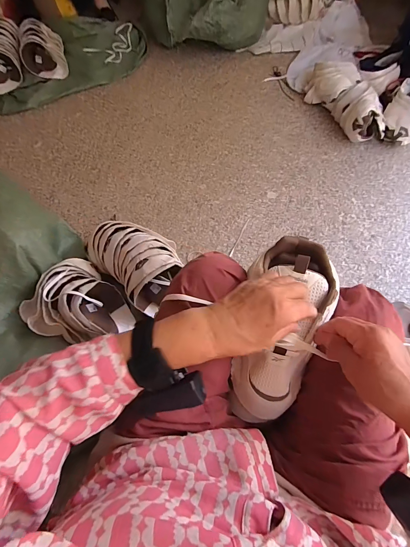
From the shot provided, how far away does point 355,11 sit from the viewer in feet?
4.205

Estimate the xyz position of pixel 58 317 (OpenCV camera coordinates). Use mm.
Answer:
(-361, 108, 675)

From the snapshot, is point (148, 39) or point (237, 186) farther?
point (148, 39)

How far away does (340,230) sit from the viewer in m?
0.915

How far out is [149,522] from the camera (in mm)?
207

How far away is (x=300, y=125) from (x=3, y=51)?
51.75 inches

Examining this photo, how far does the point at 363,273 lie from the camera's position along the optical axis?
84.9 cm

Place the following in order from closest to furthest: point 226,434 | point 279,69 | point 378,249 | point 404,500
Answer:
1. point 404,500
2. point 226,434
3. point 378,249
4. point 279,69

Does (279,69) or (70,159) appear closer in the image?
(70,159)

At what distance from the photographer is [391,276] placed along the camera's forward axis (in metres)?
0.844

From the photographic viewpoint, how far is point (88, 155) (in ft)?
3.563

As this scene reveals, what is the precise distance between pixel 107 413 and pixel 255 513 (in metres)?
0.158

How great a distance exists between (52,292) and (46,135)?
799mm

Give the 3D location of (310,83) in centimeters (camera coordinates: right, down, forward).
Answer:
(42.9, -77.2, 111.9)

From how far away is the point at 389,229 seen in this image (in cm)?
90.4

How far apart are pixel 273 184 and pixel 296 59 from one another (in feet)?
2.414

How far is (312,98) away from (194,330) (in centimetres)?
123.2

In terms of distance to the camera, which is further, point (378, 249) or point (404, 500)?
point (378, 249)

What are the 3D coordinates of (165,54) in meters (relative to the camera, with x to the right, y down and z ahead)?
(-0.192, -1.056, 1.324)

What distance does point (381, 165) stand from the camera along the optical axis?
101.3 centimetres

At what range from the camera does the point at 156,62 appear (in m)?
1.315

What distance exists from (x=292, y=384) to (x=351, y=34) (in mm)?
1691

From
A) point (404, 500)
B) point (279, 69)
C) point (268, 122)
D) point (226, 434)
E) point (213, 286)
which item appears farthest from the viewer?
point (279, 69)
